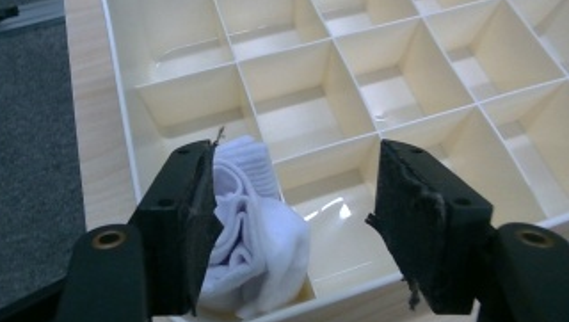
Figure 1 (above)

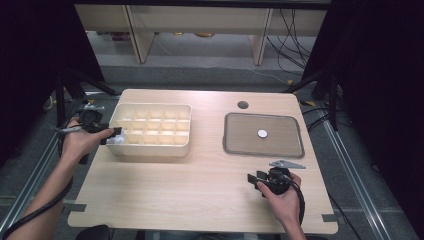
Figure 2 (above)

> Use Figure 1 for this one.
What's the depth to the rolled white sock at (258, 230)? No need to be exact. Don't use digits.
Fifteen centimetres.
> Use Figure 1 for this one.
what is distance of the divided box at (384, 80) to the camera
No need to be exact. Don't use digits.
Twenty-seven centimetres.
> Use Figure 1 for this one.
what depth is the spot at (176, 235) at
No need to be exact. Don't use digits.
Seven centimetres.
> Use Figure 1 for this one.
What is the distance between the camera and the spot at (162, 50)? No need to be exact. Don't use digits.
Twenty-seven centimetres.
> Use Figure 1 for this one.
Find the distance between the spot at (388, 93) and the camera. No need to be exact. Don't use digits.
Twenty-six centimetres.
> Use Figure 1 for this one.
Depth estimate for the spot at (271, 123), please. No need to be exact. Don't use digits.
Twenty-five centimetres.
